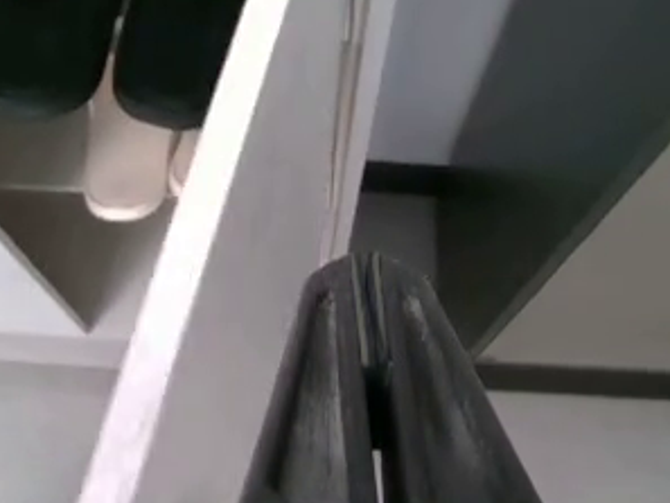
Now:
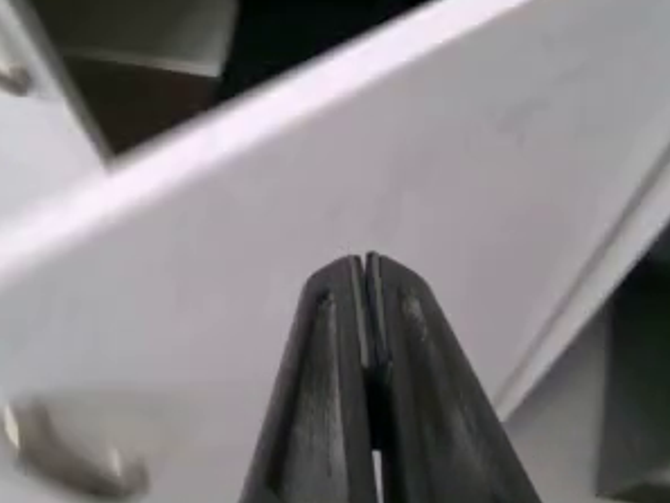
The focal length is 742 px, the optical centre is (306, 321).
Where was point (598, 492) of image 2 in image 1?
hidden
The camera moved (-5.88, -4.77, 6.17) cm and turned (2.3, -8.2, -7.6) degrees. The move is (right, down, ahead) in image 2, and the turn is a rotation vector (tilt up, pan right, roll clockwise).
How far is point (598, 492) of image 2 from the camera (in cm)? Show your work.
Match in image 1: hidden, so can't triangulate
Depth ~ 92.3 cm
